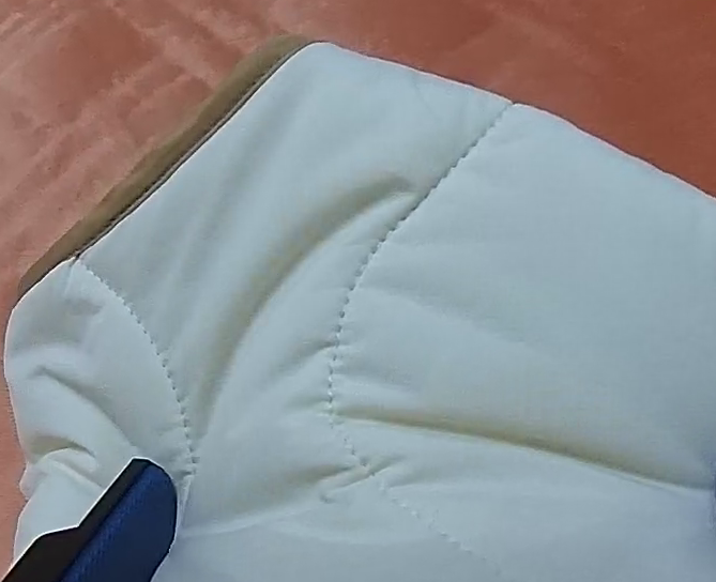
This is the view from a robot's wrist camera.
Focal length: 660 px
The camera sees the surface at (240,385) at a depth of 121 millimetres.
The distance of the surface at (456,516) from the surface at (351,274) is about 48 millimetres.
The estimated depth of the surface at (277,10) from the camera is 240 millimetres.
The camera's distance to the surface at (351,274) comes out to 122 millimetres.
For the surface at (246,155) versus the surface at (456,516), the deeper object is the surface at (246,155).
The distance from the camera to the surface at (305,449) is 114 millimetres.
